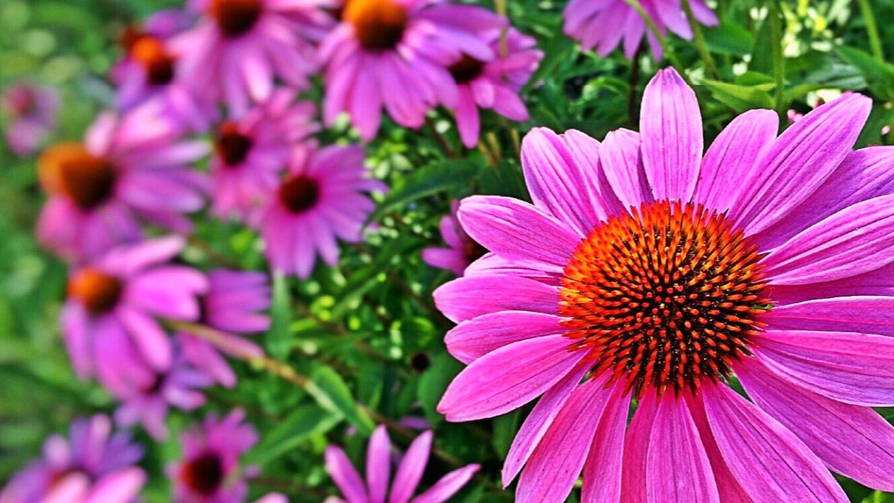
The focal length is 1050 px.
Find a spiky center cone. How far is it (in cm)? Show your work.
Pixel: (662, 297)
Edges: (562, 319), (762, 276)
Apparent size = √((762 - 562)² + (319 - 276)²) = 205 px
True size ≈ 3.7 cm
Distance = focal length × true size / apparent size = 1050 × 3.7 / 205 = 19.0 cm
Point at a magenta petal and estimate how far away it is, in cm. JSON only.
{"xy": [868, 366], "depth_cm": 16.7}
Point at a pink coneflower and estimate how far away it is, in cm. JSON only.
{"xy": [701, 319], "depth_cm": 18.8}
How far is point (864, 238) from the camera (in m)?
0.169
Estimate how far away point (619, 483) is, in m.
0.176
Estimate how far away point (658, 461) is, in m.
0.179
